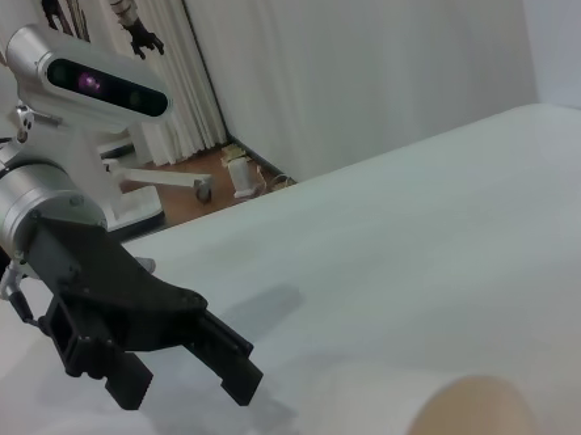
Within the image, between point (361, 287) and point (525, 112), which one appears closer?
point (361, 287)

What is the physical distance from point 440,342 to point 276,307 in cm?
14.4

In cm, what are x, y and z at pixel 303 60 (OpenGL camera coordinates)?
(3.9, 46.5, -236.4)

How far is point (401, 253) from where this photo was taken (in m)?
0.605

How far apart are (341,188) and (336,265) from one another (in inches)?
7.50

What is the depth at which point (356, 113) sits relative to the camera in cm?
208.2

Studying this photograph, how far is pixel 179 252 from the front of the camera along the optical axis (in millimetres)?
734

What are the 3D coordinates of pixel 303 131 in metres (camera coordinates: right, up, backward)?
(0.044, 0.289, -2.671)

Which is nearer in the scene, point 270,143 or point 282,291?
point 282,291

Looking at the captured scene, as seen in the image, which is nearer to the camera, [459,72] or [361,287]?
[361,287]

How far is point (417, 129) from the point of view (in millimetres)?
1718

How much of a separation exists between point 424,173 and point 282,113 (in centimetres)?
212.8

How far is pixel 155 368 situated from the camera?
0.533 metres

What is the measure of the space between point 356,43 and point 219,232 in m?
1.253

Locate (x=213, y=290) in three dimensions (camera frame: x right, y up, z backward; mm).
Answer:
(-62, -58, -632)

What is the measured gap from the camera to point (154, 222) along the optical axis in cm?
317.3

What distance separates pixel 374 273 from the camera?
0.584 metres

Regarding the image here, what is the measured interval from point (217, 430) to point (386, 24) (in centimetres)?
139.2

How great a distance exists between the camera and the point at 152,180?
14.541 feet

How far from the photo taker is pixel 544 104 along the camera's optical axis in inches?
34.87

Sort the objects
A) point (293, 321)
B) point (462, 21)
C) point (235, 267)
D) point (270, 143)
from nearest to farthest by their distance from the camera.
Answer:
point (293, 321) → point (235, 267) → point (462, 21) → point (270, 143)

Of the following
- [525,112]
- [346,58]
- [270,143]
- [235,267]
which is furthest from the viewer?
[270,143]

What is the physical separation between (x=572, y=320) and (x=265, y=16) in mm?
2265
